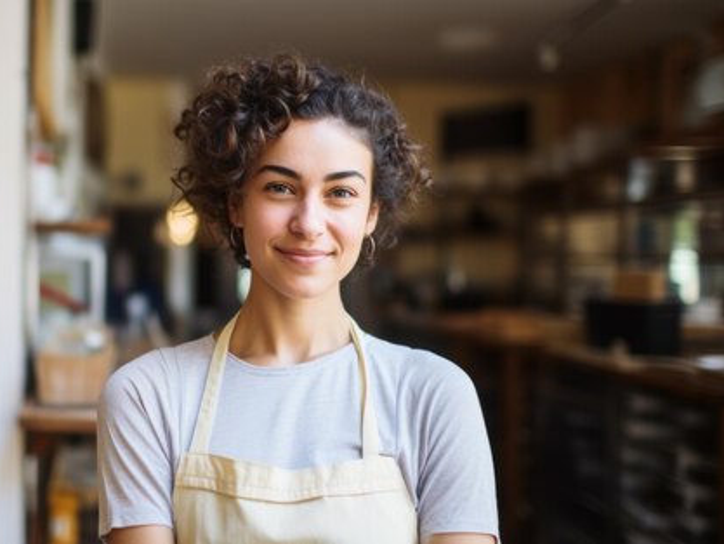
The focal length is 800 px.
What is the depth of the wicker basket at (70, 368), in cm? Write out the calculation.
Endpoints: (34, 361), (116, 361)
Actual size ≈ 25.0 cm
Apparent size = 116 − 34 = 82 px
Depth = focal length × actual size / apparent size = 800 × 25.0 / 82 = 243.9 cm
